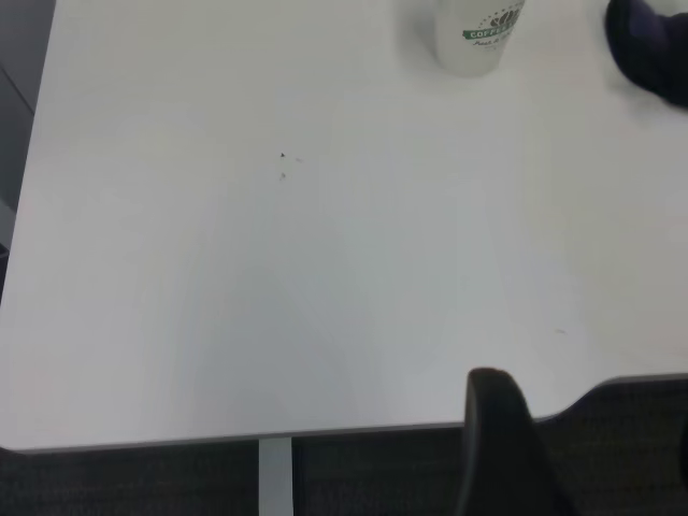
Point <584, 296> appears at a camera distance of 0.503 metres.
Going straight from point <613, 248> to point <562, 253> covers 0.039 metres.
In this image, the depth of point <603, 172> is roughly 0.549 metres.
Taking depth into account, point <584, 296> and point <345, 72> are 0.288 metres apart.
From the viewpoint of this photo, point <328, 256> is 0.524 metres away.
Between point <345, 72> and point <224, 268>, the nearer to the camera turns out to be point <224, 268>.
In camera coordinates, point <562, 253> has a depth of 0.519 metres.
